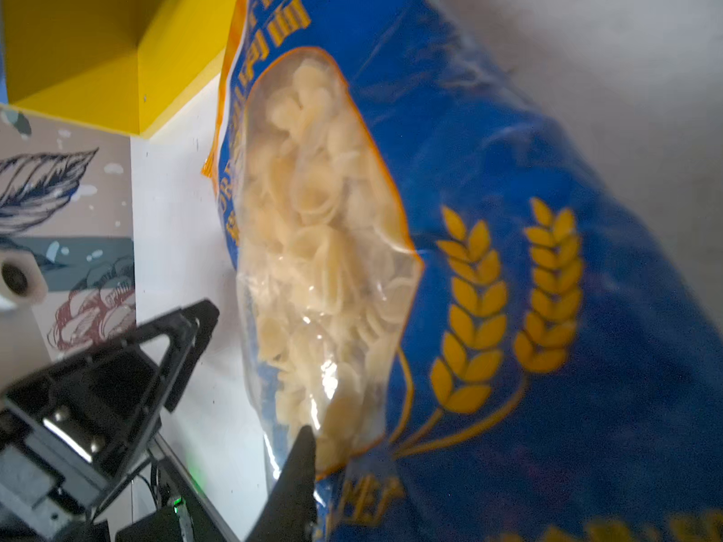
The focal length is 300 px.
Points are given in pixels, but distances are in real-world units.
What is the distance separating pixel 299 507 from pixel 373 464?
20 mm

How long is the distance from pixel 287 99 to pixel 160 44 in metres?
0.35

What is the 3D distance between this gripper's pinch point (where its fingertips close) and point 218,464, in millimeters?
269

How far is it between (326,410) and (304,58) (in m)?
0.11

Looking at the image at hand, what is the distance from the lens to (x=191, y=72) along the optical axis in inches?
10.60

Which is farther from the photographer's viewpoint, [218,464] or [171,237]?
[171,237]

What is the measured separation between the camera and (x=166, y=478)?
36.8cm

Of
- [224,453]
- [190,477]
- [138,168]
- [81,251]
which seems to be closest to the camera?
[224,453]

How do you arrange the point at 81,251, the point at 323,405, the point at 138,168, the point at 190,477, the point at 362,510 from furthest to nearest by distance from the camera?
the point at 81,251
the point at 138,168
the point at 190,477
the point at 323,405
the point at 362,510

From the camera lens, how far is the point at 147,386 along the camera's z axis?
0.518ft

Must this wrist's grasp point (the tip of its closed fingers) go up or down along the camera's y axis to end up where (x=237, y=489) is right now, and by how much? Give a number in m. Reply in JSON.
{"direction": "down", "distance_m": 0.133}

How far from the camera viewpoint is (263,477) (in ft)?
0.78

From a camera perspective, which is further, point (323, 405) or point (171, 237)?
point (171, 237)

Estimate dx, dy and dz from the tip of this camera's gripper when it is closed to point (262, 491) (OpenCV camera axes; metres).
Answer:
(-0.074, 0.115, 0.144)

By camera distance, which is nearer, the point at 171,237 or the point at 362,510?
the point at 362,510

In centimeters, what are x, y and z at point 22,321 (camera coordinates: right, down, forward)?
(-19.6, 2.7, 16.4)

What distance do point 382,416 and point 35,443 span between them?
163 millimetres

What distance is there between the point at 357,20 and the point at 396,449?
10.9cm

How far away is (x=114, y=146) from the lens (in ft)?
1.68

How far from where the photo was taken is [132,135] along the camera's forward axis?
1.273 ft

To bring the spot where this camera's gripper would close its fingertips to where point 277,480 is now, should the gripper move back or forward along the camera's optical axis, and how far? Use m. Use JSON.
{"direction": "back", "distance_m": 0.024}

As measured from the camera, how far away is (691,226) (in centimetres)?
8.4

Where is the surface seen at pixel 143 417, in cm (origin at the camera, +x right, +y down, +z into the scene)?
(-11.2, 7.0, 15.0)

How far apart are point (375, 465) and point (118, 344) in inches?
5.82

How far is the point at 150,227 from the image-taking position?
0.42 metres

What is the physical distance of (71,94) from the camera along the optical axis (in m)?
0.34

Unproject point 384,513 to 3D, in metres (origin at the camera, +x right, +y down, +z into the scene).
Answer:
(0.005, 0.049, 0.067)
